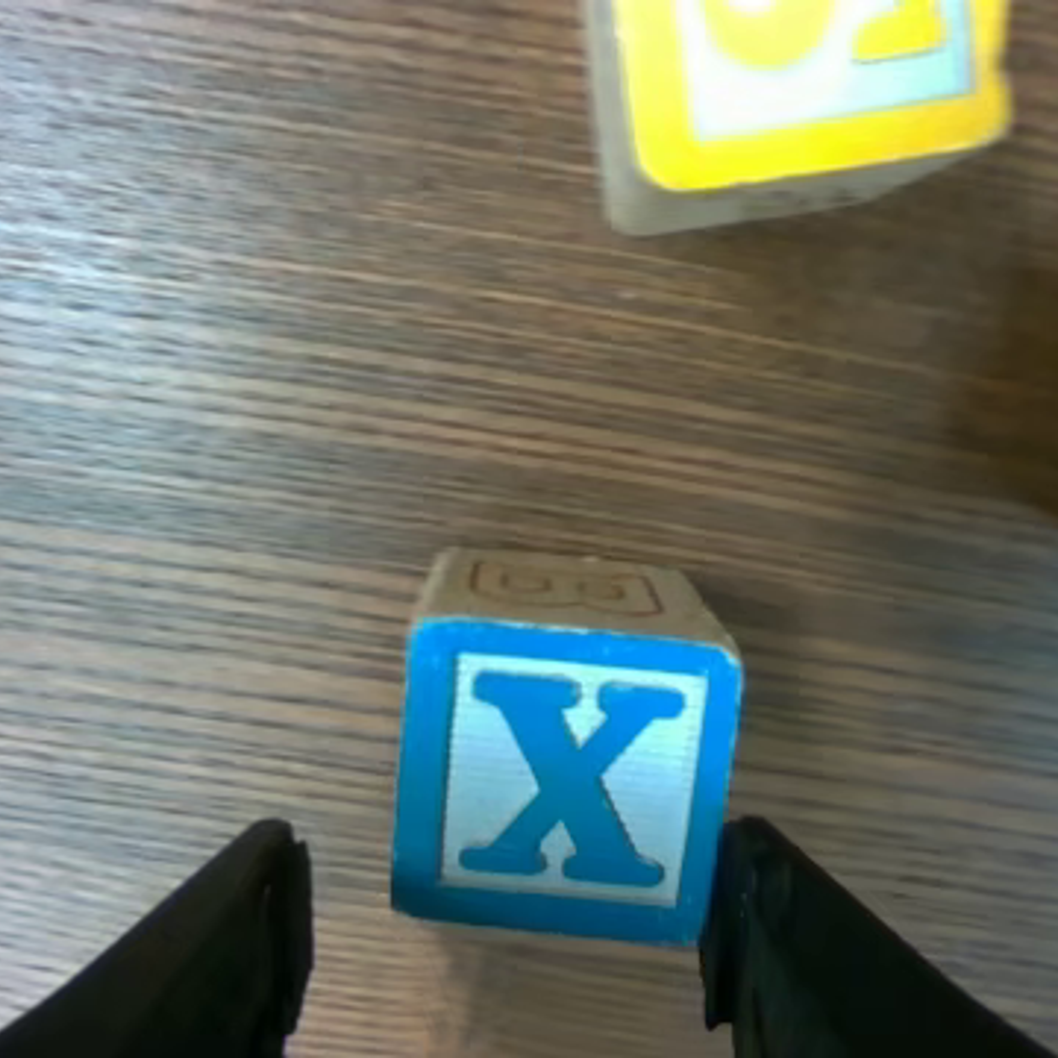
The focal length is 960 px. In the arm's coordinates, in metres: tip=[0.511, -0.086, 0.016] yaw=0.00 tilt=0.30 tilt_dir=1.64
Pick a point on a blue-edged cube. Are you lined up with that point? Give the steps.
Blue-edged cube: at (571, 659)
Going straight down, the gripper lands at: (508, 869)
Error right in the picture ≈ 0.005 m
Error up in the picture ≈ 0.026 m
Picture right, in the arm's axes = (cos(yaw), sin(yaw)) = (cos(0.00), sin(0.00)) = (1.000, 0.000)
Picture up, in the arm's axes = (-sin(yaw), cos(yaw)) = (0.000, 1.000)
Move = error right * picture right + error up * picture up = 0.005 * (1.000, 0.000) + 0.026 * (0.000, 1.000) = (0.005, 0.026) m
Goal = tip + move = (0.511, -0.086) + (0.005, 0.026) = (0.516, -0.060) m
Length of the move = sqrt(0.005^2 + 0.026^2) = 0.026 m
Lined up (within 0.02 m)? 0.026 >= 0.02, so no
